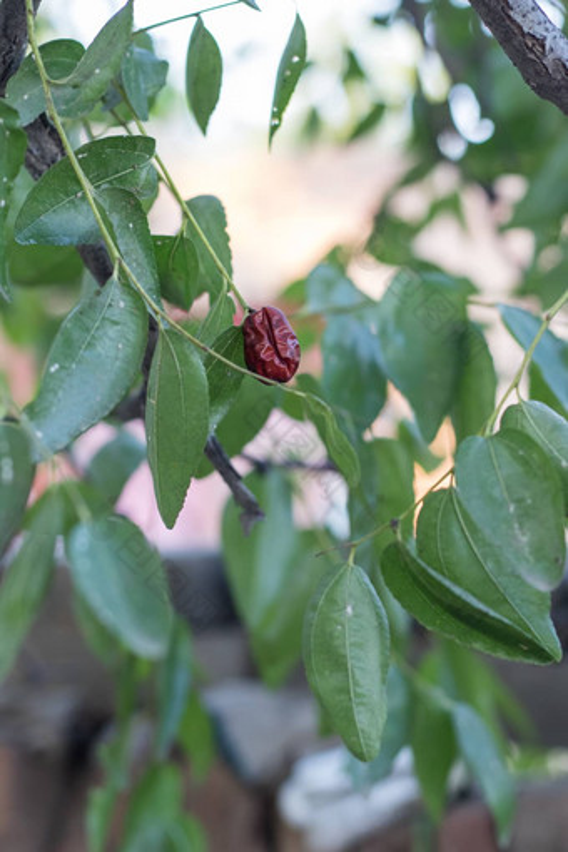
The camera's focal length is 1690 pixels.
Question: Would you say the wrinkled red fruit @ (x=269, y=344) or the surface at (x=147, y=622) is farther from the camera?
Answer: The surface at (x=147, y=622).

Question: Not the pixel distance, the real one: how far is the wrinkled red fruit @ (x=269, y=344) from the brown branch @ (x=234, y=485) (centimetres)?
Answer: Roughly 4.5 centimetres.

Question: How far away from the viewer does the brown branch @ (x=234, y=485) sit (centimetres)?
Answer: Roughly 50.7 centimetres.

Question: Compute the depth of the surface at (x=366, y=690) in camera coordinates. Answer in centimetres.
Answer: Roughly 49.6 centimetres.

Question: What's the depth of the surface at (x=491, y=644) in this frame (centimetres)?
Answer: Roughly 48.6 centimetres.

Question: depth of the surface at (x=127, y=84)
Answer in centimetres.
Answer: Roughly 53.3 centimetres.

Question: Please estimate how far the surface at (x=127, y=84) lies from the surface at (x=147, y=622). Answer in centimetres.
Answer: Roughly 24.2 centimetres.

